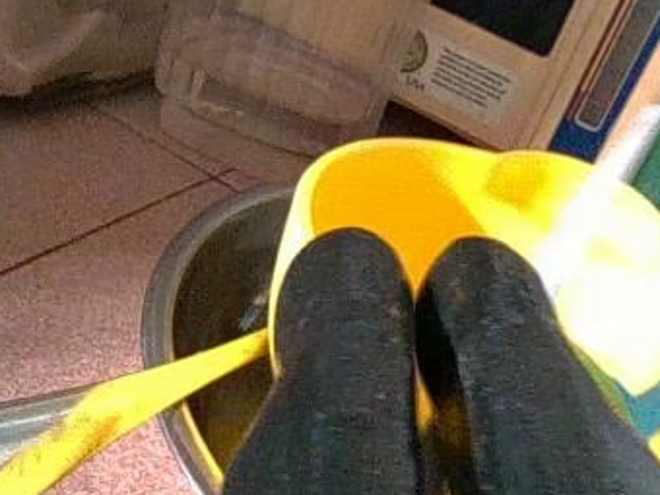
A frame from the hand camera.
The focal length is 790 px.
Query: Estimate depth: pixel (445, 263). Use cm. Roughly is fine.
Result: Depth: 10 centimeters.
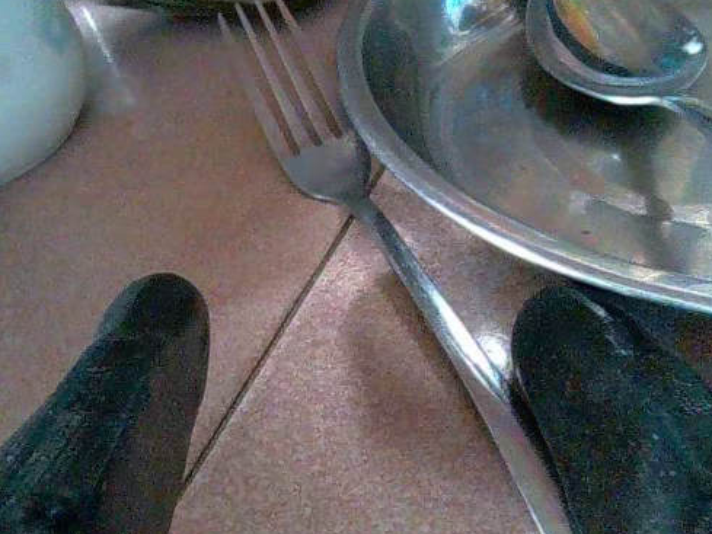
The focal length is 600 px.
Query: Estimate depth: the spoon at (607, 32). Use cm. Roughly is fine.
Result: Depth: 15 centimeters.
